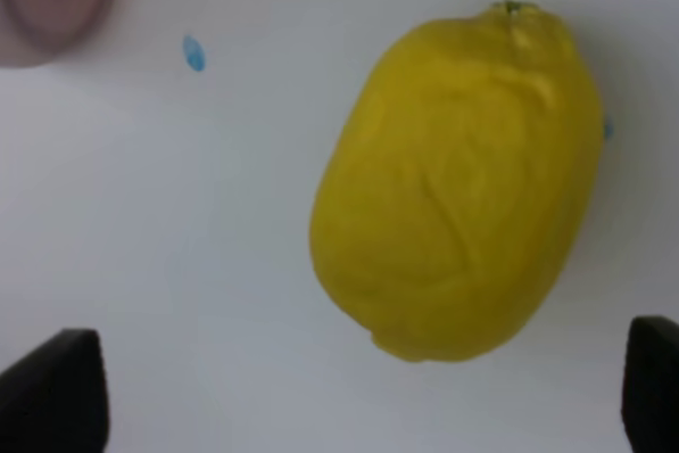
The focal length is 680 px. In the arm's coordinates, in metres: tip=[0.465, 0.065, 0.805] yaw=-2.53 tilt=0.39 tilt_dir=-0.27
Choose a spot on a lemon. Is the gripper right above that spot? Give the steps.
Lemon: at (457, 181)
Spot straight below the gripper: (401, 309)
Error right in the picture: about 0.013 m
Error up in the picture: about 0.029 m
Picture right, in the arm's axes = (cos(yaw), sin(yaw)) = (cos(-2.53), sin(-2.53)) = (-0.819, -0.574)
Picture up, in the arm's axes = (-sin(yaw), cos(yaw)) = (0.574, -0.819)
Move = error right * picture right + error up * picture up = 0.013 * (-0.819, -0.574) + 0.029 * (0.574, -0.819) = (0.006, -0.031) m
Target = tip + move = (0.465, 0.065) + (0.006, -0.031) = (0.471, 0.034) m
Length of the move = sqrt(0.006^2 + (-0.031)^2) = 0.032 m
Lined up (within 0.02 m)? 0.032 >= 0.02, so no
